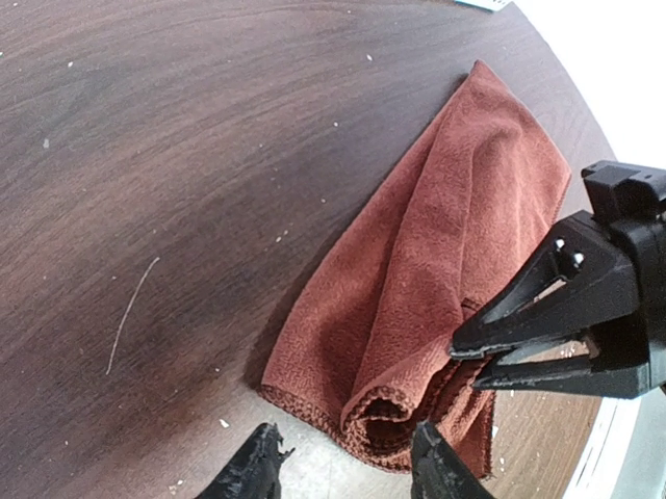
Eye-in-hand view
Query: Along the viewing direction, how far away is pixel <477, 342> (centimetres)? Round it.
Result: 13 cm.
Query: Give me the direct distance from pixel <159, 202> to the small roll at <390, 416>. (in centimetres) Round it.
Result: 13 cm.
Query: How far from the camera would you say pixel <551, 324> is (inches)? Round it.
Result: 4 in.
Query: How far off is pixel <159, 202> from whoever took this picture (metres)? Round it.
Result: 0.14 m.
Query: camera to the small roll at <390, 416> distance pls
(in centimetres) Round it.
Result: 13 cm.
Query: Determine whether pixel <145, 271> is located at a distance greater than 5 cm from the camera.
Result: Yes.
